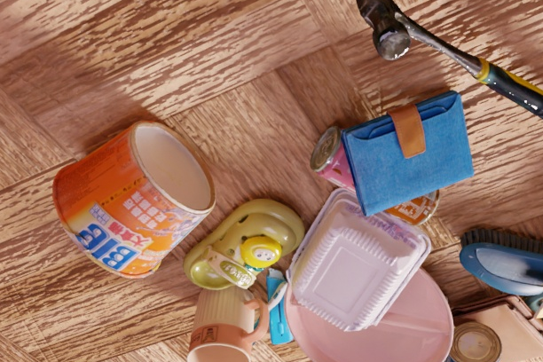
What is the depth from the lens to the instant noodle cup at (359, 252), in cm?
98.9
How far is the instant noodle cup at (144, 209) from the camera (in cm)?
88.2
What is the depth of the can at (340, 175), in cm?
91.4
